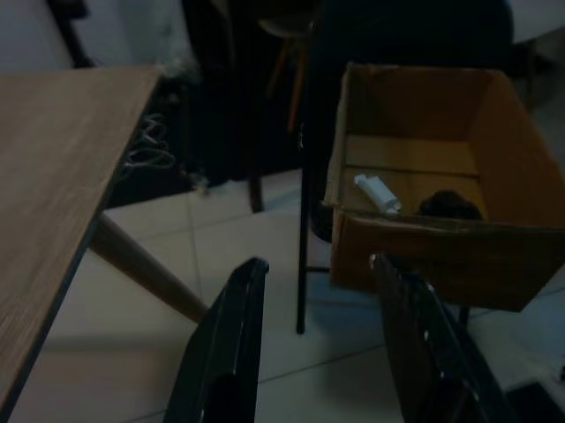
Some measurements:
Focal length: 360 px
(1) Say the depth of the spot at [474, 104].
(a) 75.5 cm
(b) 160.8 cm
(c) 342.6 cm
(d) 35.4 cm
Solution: a
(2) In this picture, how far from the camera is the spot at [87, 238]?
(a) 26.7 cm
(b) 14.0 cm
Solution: a
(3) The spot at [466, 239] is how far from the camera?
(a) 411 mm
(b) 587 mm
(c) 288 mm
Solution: a
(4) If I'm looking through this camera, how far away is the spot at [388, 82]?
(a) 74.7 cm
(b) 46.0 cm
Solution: a
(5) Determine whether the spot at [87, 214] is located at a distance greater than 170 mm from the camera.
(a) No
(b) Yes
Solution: b
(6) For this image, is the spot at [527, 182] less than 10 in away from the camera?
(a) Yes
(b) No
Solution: b
